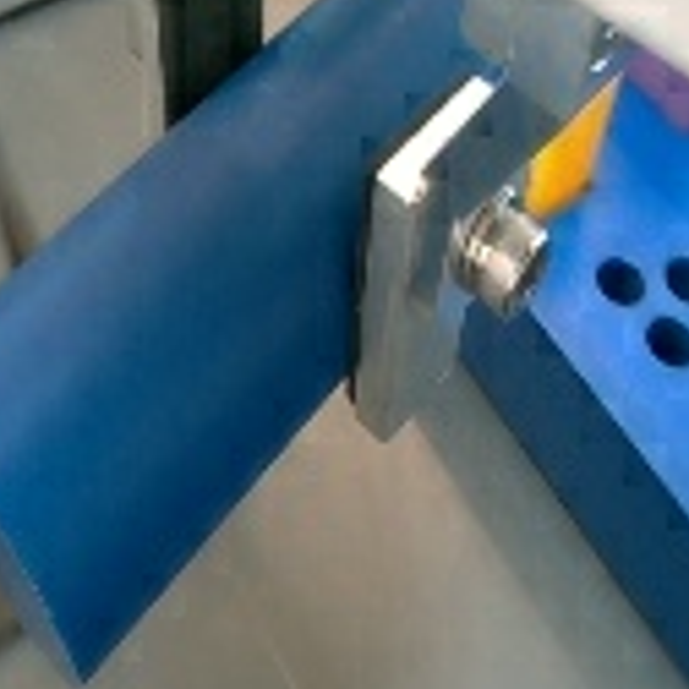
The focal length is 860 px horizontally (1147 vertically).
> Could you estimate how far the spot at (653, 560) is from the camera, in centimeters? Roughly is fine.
31 centimeters
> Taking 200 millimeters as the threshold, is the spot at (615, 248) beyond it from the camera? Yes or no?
yes
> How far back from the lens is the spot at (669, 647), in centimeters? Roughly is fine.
32 centimeters
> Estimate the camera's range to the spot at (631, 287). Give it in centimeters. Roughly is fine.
35 centimeters
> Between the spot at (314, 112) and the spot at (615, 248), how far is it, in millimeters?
248 millimeters
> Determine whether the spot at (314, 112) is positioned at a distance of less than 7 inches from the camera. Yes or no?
yes
